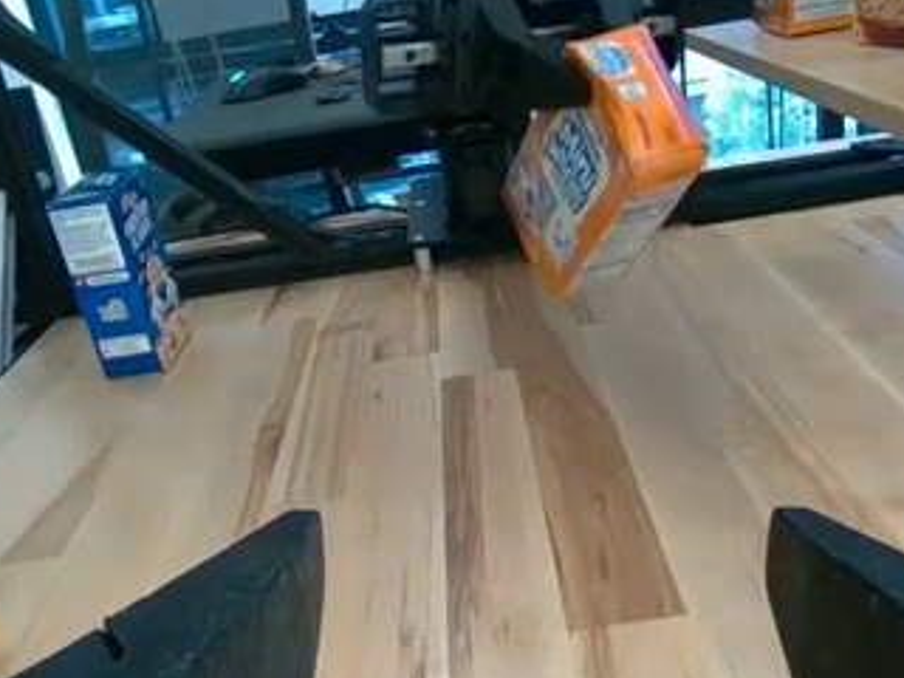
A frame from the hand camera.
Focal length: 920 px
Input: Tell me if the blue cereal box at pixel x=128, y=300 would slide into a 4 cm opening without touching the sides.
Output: No
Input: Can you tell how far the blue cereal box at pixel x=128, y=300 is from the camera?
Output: About 58.8 cm
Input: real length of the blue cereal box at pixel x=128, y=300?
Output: About 13.1 cm
